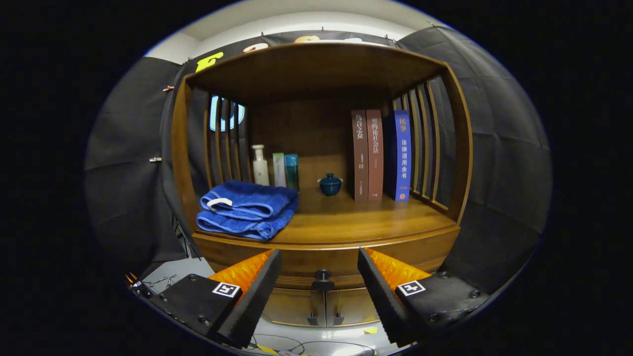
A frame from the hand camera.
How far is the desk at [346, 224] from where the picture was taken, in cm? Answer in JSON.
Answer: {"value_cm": 29.4}
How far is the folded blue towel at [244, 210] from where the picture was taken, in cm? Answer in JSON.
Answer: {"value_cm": 26.9}
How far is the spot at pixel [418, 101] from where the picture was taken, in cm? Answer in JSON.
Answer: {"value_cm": 32.4}
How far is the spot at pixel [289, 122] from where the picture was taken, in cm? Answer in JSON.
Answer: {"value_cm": 53.6}
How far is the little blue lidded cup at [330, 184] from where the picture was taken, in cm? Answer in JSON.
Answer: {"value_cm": 44.7}
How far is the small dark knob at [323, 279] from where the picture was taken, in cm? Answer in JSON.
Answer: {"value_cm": 21.8}
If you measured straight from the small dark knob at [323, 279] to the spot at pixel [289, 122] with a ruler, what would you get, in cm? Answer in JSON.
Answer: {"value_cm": 54.8}
